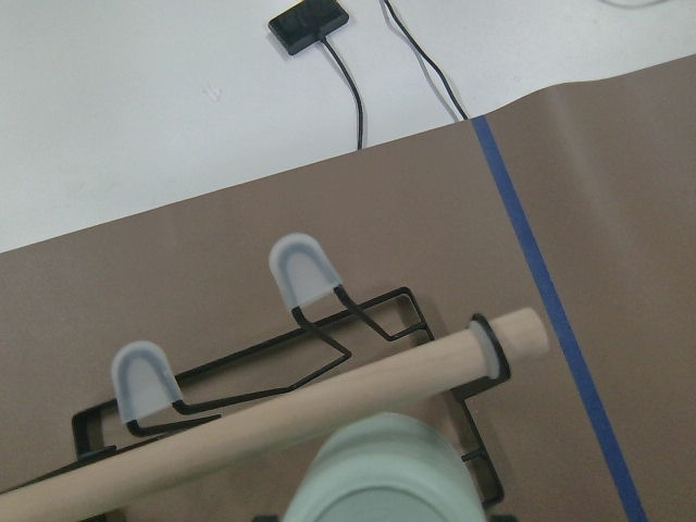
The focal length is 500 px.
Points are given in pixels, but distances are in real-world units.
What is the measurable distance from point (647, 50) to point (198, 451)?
0.530 m

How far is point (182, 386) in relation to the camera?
32.9 cm

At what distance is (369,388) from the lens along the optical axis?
0.136m

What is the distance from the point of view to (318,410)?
0.446 feet

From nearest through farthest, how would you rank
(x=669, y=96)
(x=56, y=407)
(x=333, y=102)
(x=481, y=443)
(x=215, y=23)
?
(x=481, y=443) → (x=56, y=407) → (x=669, y=96) → (x=333, y=102) → (x=215, y=23)

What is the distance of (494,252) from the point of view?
0.335 m

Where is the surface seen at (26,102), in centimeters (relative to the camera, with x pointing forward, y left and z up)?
(52.3, 33.4, 16.7)

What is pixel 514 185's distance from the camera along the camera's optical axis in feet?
1.142

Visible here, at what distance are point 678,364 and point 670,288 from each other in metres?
0.047

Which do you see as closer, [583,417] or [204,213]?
[583,417]

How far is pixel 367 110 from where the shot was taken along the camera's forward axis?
0.485 metres

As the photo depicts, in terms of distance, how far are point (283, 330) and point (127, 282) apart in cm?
11.8

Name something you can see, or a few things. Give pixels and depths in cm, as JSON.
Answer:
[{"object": "wooden rod", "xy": [272, 419], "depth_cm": 13.6}]

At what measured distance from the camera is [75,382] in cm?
33.7

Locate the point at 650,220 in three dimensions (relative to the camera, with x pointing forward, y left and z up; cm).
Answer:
(33.0, -19.9, 2.8)

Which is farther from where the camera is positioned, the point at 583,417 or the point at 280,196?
the point at 280,196

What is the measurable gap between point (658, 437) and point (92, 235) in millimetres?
394

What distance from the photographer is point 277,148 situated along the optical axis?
48.0 centimetres
